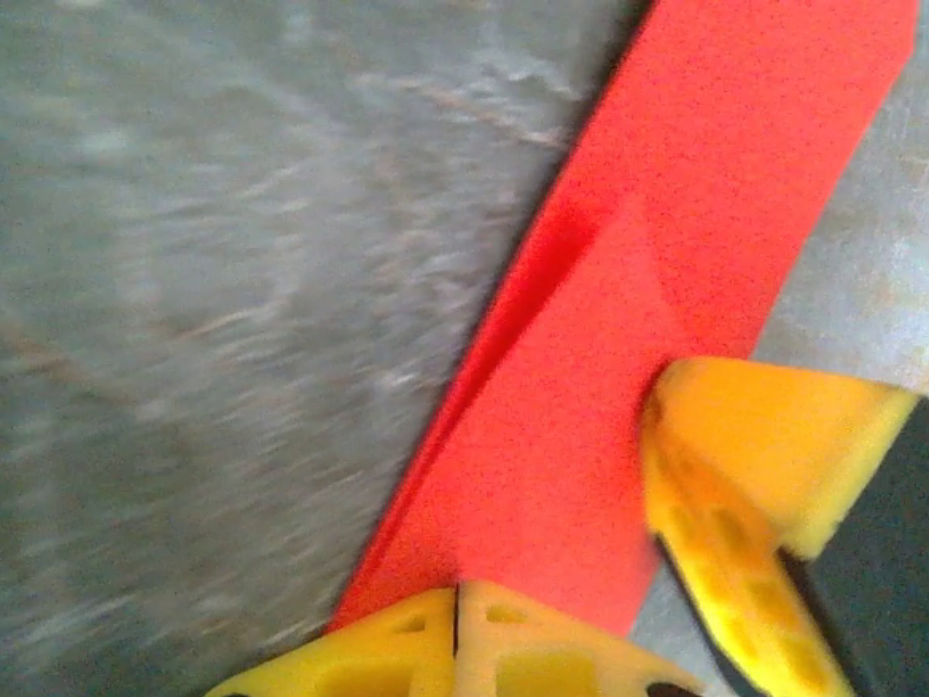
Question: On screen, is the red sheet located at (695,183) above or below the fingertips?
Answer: Above

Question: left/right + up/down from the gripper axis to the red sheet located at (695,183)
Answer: Right: 0.04 metres and up: 0.06 metres

